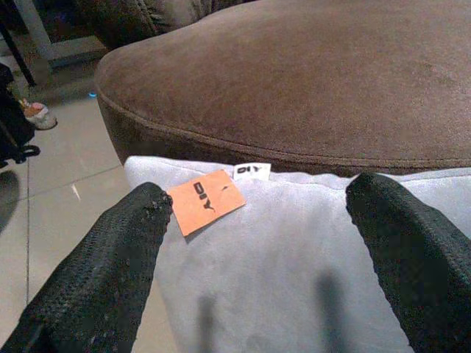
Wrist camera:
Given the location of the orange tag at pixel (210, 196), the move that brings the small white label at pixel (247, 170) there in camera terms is 29 millimetres to the left, 20 millimetres down and 11 millimetres back.
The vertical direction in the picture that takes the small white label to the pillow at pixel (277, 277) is down.
